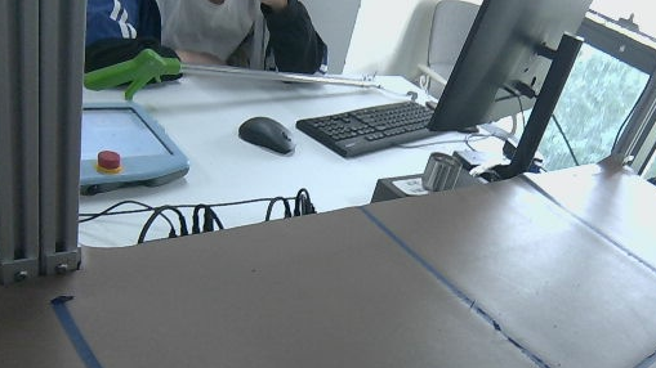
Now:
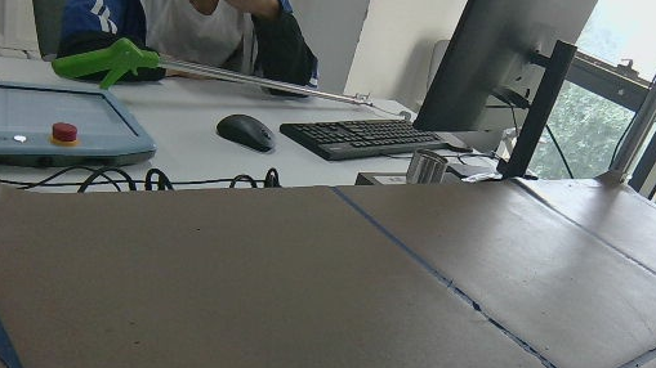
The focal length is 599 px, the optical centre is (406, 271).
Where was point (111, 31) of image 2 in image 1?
[131, 36]
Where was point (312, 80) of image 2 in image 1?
[322, 66]
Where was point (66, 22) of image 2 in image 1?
[88, 30]
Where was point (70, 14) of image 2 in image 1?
[91, 21]
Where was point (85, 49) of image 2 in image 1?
[110, 61]
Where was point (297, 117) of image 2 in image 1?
[310, 109]
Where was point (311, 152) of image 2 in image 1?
[328, 150]
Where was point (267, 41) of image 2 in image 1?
[278, 30]
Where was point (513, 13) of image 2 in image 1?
[522, 15]
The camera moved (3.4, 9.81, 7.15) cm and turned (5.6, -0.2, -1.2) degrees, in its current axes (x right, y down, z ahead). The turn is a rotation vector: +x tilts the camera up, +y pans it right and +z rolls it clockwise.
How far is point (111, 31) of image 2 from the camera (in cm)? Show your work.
Match in image 1: (131, 36)
Lens distortion: small
With the camera's turn undone = (131, 36) rotated by (-5.6, 0.2, 1.2) degrees = (147, 96)
Parallax in y = 96 - 31 = 65 px
Pixels from centre = 96 - 271 = -175 px
Depth = (focal length * move down - pixels from centre * move ahead) / parallax = (599 * 9.81 - (-175) * 7.15) / 65 = (5876.19 - (-1251.25)) / 65 = 7127.44 / 65 = 109.7 cm
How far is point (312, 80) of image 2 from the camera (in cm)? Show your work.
Match in image 1: (322, 66)
Lens distortion: small
With the camera's turn undone = (322, 66) rotated by (-5.6, 0.2, 1.2) degrees = (330, 128)
Parallax in y = 128 - 80 = 48 px
Pixels from centre = 128 - 271 = -143 px
Depth = (focal length * move down - pixels from centre * move ahead) / parallax = (599 * 9.81 - (-143) * 7.15) / 48 = (5876.19 - (-1022.45)) / 48 = 6898.64 / 48 = 143.7 cm
